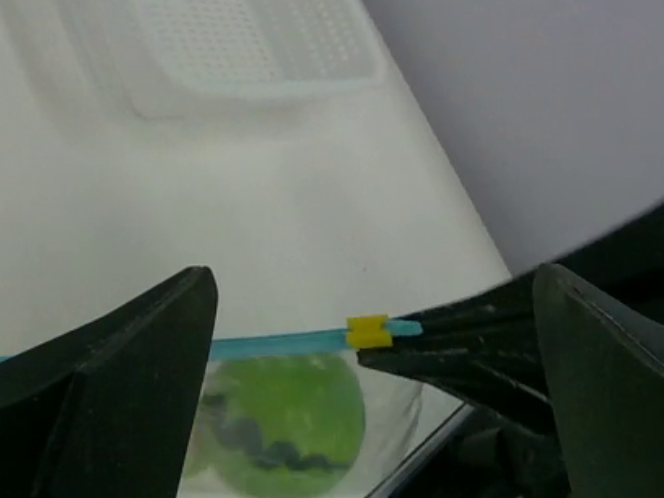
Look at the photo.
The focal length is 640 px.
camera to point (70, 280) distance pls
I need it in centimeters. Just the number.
45.0
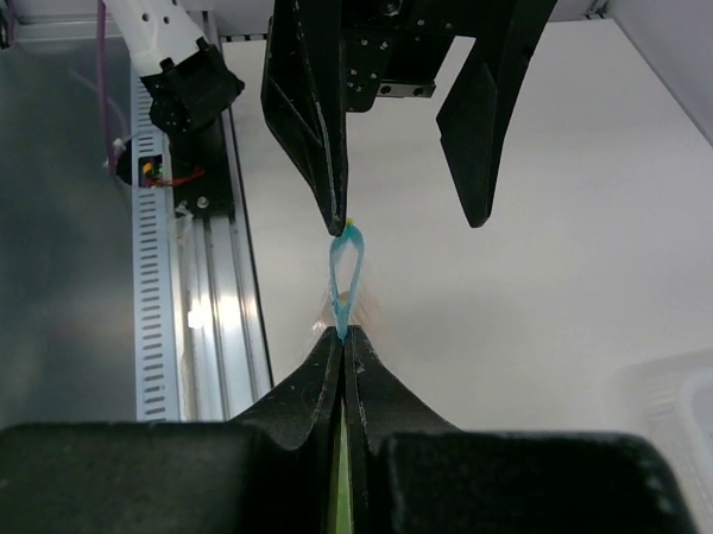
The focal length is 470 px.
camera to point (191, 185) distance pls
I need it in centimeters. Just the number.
56.8
